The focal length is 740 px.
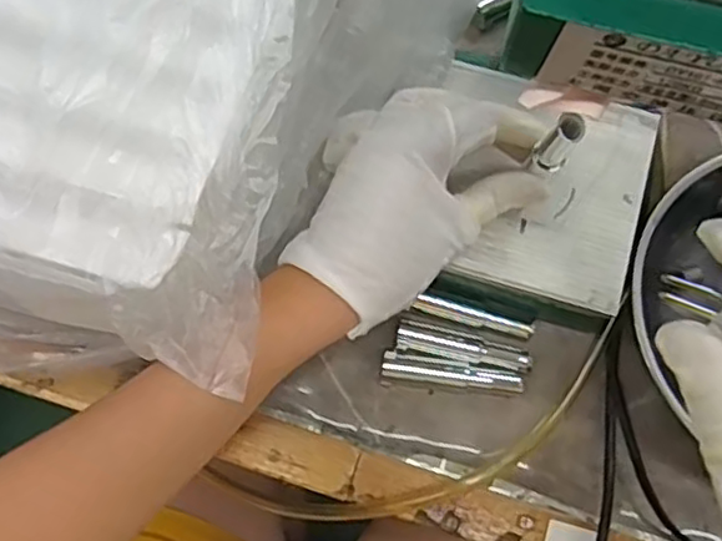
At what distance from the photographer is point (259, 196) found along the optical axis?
0.274m

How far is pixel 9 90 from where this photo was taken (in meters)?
0.272

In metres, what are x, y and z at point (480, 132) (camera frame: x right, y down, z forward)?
(0.056, -0.065, 0.350)

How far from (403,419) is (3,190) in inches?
9.82

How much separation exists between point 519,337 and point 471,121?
0.141m

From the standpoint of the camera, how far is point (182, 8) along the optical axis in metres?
0.266

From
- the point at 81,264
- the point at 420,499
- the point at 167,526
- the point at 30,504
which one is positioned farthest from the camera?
the point at 167,526

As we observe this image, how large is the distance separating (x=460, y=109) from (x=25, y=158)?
195mm

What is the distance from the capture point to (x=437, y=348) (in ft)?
1.386

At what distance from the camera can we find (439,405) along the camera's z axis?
425 millimetres

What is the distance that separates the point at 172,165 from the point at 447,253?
145 mm

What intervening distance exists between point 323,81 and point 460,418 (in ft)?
0.662

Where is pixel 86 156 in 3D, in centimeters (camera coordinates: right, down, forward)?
(-10.1, -4.2, 27.0)

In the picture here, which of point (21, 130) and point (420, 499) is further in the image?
point (420, 499)

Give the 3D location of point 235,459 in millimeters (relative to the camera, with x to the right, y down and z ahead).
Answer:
(-67, 100, 390)

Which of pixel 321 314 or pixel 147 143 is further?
pixel 321 314

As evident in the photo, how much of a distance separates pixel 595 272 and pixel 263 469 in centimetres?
20.5

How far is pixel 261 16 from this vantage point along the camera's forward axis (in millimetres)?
273

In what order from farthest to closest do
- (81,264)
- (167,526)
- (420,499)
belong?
(167,526) > (420,499) > (81,264)

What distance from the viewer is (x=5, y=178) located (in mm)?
265

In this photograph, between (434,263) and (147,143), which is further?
(434,263)

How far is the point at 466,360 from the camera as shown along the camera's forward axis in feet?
1.385

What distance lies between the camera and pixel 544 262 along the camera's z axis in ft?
1.317
